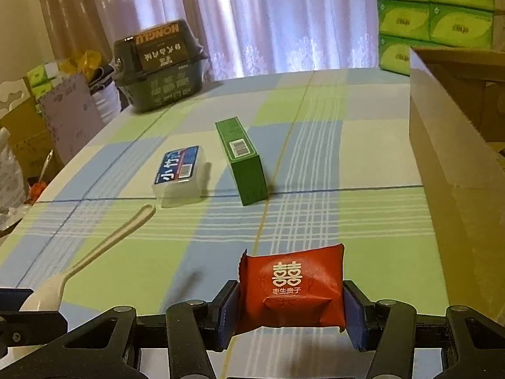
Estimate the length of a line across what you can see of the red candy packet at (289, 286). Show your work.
Actual size ≈ 3.2 cm
Endpoints: (288, 253), (292, 326)
Apparent size = √((292 − 288)² + (326 − 253)²) = 73 px
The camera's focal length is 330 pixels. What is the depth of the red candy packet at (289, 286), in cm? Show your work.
Distance from the camera = focal length × actual size / apparent size = 330 × 3.2 / 73 = 14.5 cm
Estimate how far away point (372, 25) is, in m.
1.327
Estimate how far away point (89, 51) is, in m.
1.307
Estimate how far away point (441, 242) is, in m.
0.257
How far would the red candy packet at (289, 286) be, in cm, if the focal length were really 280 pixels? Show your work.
Distance from the camera = focal length × actual size / apparent size = 280 × 3.2 / 73 = 12.3 cm
